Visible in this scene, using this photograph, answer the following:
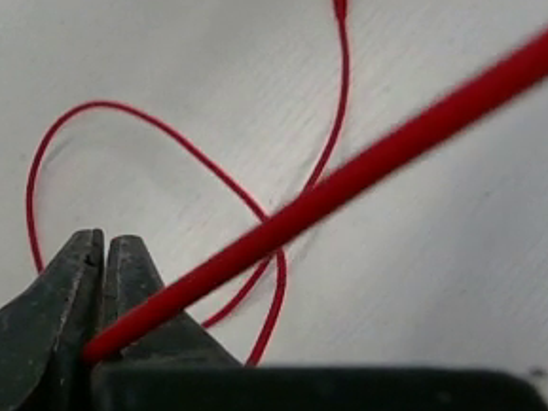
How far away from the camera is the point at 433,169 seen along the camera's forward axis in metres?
0.323

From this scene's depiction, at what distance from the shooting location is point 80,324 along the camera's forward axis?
0.318 ft

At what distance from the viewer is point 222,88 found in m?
0.330

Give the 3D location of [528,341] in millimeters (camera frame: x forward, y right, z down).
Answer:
(308, 95, 52)

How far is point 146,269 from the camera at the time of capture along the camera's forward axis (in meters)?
0.121

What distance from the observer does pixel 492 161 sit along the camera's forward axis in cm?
32.5

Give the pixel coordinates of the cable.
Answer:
(406, 146)

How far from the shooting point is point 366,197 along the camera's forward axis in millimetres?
319

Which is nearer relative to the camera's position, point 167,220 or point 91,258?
point 91,258

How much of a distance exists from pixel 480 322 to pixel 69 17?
0.723 feet

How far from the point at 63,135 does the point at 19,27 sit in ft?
0.197

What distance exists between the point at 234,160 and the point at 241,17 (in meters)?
0.068

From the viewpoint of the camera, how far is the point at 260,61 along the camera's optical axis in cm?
33.3

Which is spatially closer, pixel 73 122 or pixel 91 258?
pixel 91 258

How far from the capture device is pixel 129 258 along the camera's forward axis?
0.410 feet

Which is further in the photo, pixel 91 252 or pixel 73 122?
pixel 73 122

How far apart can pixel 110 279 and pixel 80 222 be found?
208 millimetres

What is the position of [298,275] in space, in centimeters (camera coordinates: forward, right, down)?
(31.2, 0.9, 2.8)
